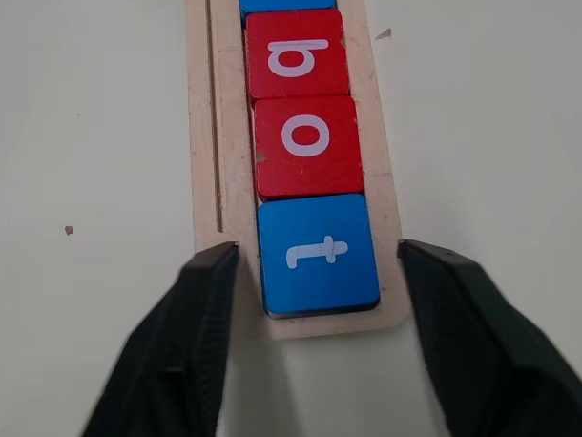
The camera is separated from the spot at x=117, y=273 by 11.8 cm.
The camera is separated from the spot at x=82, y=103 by 13.0 cm.
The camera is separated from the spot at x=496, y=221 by 12.2 cm.
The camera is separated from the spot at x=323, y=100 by 11.8 cm.
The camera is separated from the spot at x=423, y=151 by 12.4 cm.
